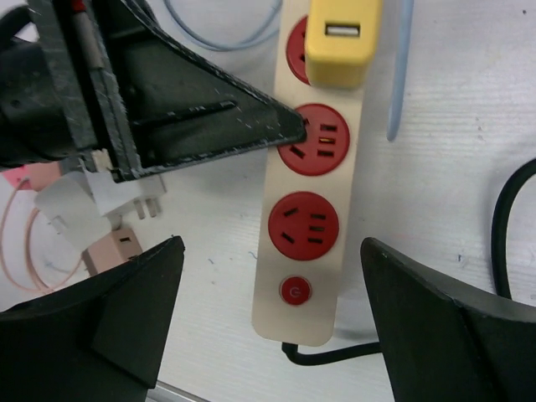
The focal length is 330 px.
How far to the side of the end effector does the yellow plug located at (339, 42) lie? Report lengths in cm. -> 2.5 cm to the right
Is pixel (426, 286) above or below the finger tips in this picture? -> below
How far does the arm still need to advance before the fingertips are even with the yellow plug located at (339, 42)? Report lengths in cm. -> approx. 4.0 cm
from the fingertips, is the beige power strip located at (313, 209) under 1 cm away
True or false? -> false
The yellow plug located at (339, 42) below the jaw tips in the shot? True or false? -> false
